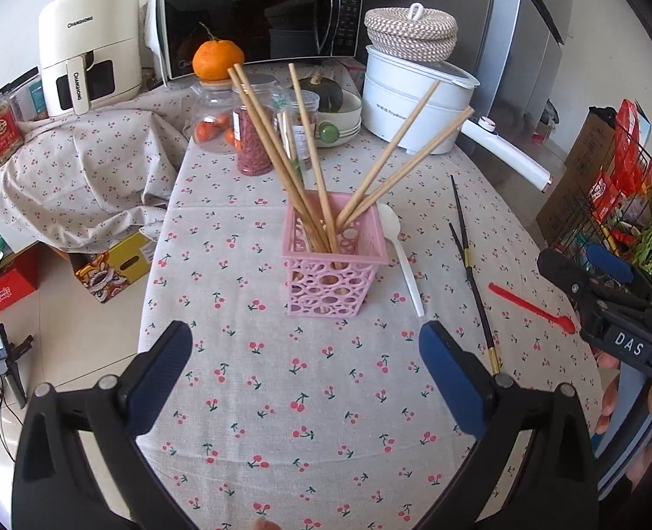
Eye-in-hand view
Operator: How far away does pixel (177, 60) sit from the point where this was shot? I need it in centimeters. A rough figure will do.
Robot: Approximately 33 centimeters
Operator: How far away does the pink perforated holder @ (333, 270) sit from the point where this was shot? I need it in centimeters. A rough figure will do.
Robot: Approximately 20 centimeters
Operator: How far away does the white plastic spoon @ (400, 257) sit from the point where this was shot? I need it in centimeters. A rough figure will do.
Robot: Approximately 31 centimeters
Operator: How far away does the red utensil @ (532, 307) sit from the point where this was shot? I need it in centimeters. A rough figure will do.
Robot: Approximately 30 centimeters
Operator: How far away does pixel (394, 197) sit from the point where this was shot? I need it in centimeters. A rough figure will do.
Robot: Approximately 39 centimeters
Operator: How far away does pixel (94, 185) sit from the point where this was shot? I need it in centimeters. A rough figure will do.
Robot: Approximately 38 centimeters
